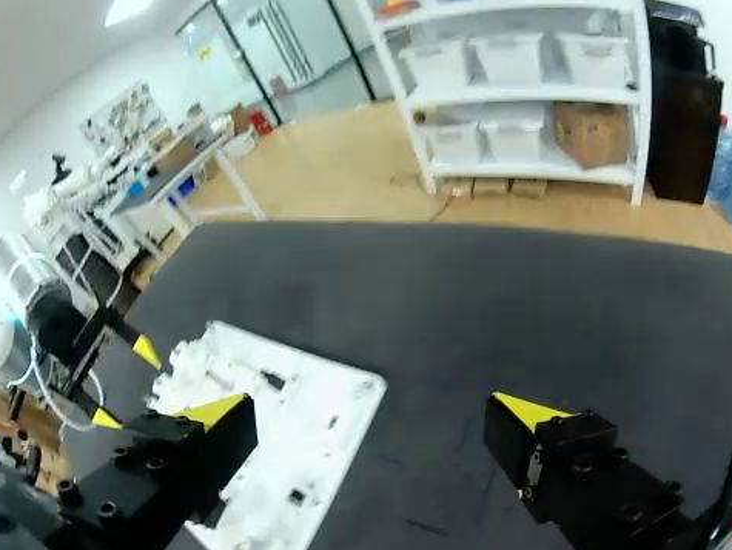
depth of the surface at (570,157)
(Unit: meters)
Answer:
1.23 meters
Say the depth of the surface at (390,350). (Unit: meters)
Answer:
0.32 meters
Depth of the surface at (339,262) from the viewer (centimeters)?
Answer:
44 centimeters
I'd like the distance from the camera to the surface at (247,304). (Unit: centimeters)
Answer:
46 centimeters
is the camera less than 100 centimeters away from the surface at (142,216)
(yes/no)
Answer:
no
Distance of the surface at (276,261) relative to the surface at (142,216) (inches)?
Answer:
134 inches
